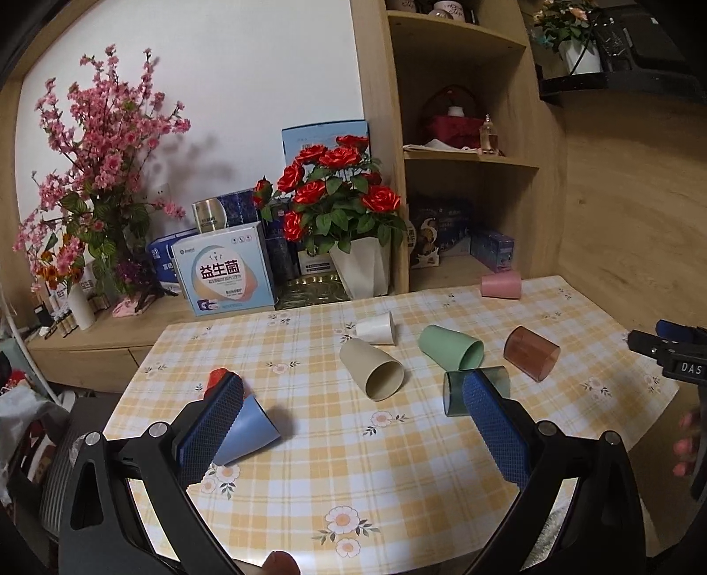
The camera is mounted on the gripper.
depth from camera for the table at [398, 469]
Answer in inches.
11.4
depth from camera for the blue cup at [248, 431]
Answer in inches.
11.8
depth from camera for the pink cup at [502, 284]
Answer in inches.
23.9
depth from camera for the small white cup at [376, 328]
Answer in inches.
19.5
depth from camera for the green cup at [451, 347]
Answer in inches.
16.1
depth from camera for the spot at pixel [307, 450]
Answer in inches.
12.9
